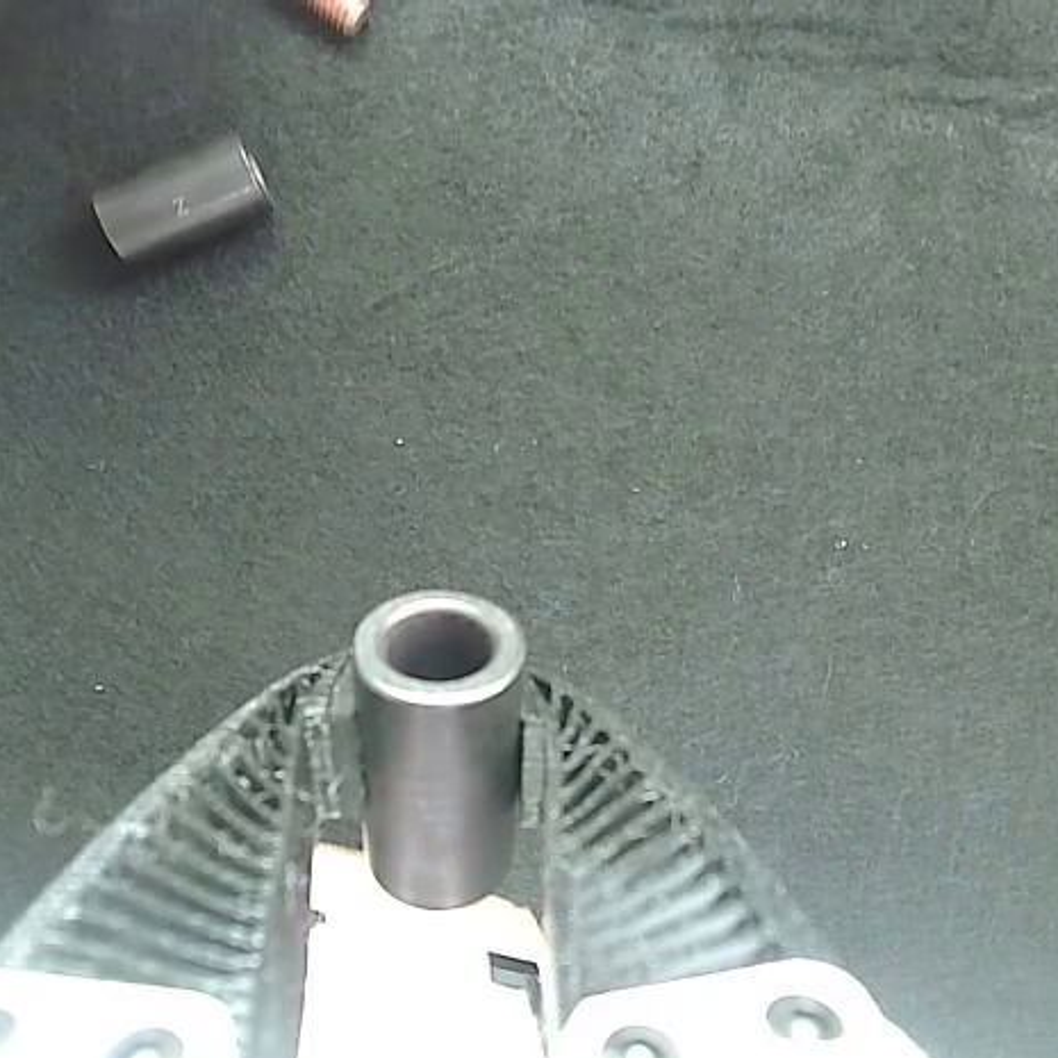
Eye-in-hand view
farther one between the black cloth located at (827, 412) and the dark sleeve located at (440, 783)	black cloth
